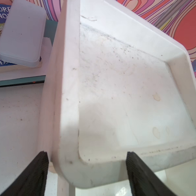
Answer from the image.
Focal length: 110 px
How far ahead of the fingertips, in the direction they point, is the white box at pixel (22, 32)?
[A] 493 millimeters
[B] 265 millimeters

B

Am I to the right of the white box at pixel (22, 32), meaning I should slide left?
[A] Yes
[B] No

A

